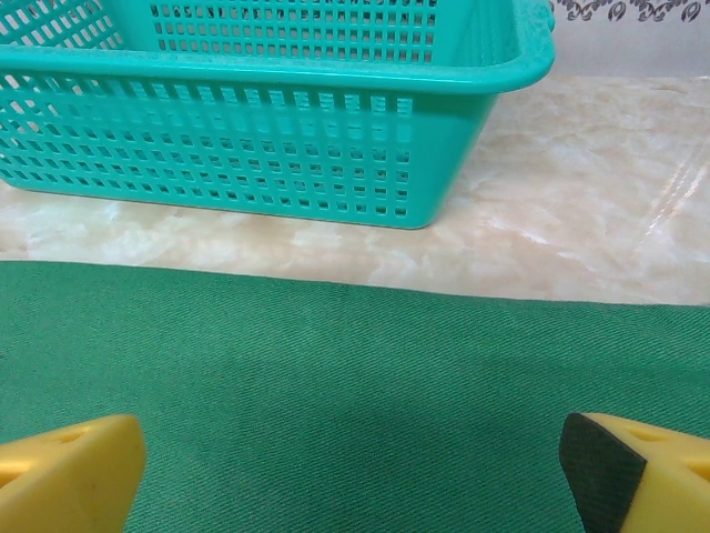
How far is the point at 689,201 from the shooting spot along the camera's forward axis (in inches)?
10.44

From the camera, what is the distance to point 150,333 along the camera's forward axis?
208 mm

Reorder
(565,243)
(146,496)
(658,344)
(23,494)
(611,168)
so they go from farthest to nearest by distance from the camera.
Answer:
(611,168) > (565,243) > (658,344) > (146,496) > (23,494)

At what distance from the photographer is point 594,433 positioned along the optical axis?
83 millimetres

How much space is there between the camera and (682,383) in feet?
0.595

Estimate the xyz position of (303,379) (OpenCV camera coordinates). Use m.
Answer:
(-0.022, 0.047, 0.189)

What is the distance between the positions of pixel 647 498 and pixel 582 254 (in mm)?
190

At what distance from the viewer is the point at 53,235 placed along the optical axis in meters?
0.257

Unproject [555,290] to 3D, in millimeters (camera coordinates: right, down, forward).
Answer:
(102, 10, 221)

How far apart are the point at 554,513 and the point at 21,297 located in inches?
10.39

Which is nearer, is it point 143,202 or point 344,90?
point 344,90

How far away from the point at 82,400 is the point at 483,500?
0.549 feet

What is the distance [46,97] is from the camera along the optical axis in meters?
0.203

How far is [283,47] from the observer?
1.253 ft

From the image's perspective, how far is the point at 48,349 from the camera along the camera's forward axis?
20.3 centimetres

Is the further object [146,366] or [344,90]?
[146,366]

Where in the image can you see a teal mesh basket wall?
[254, 122]

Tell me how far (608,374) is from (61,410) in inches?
9.17
